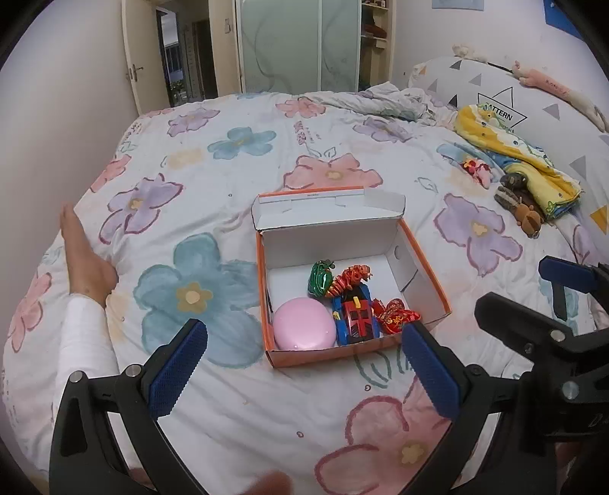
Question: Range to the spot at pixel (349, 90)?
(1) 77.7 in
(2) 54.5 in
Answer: 1

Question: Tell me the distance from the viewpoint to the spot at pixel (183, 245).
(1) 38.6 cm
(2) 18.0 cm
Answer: 1

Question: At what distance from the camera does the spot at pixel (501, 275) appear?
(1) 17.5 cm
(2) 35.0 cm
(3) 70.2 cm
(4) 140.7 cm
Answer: 2

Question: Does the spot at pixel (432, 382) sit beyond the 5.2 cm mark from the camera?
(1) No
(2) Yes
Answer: 2

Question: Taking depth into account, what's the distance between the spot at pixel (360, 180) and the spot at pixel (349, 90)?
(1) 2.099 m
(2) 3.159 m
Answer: 1

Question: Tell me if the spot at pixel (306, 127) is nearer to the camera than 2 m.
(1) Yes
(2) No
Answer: 1

